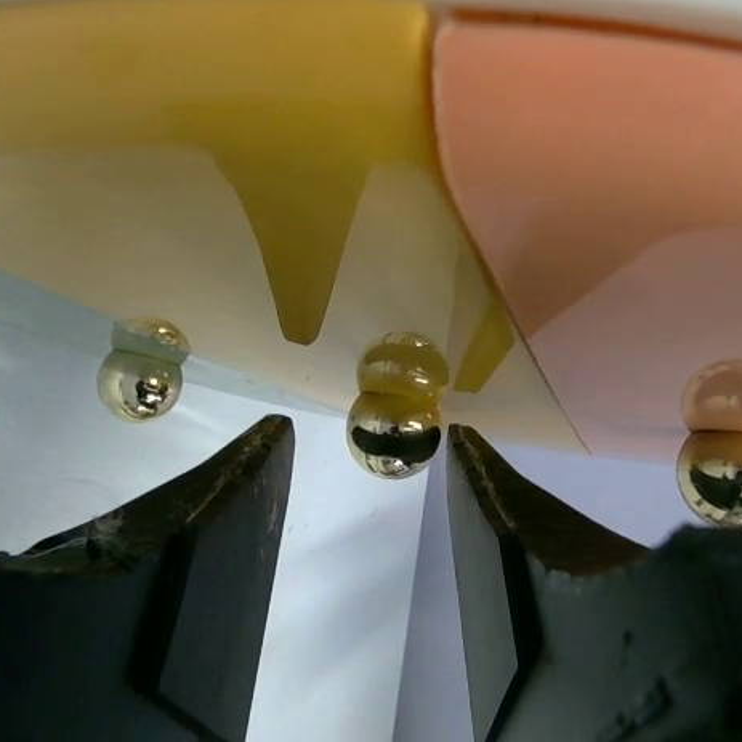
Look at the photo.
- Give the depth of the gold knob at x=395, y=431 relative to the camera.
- ~13.6 cm
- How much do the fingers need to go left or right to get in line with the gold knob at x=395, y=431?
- right 0.7 cm
